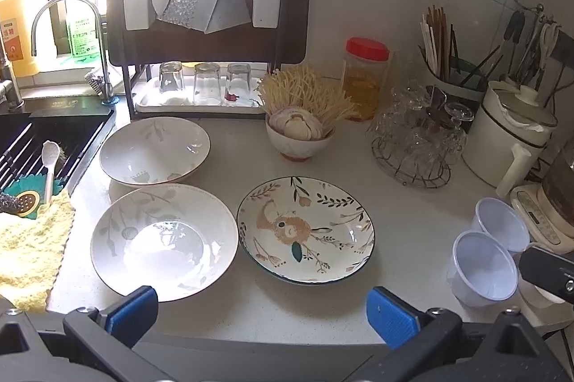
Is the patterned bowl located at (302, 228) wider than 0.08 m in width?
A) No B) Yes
B
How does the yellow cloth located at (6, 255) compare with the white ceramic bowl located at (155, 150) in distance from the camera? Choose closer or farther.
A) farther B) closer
B
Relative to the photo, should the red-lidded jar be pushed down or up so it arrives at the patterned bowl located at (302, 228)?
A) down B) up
A
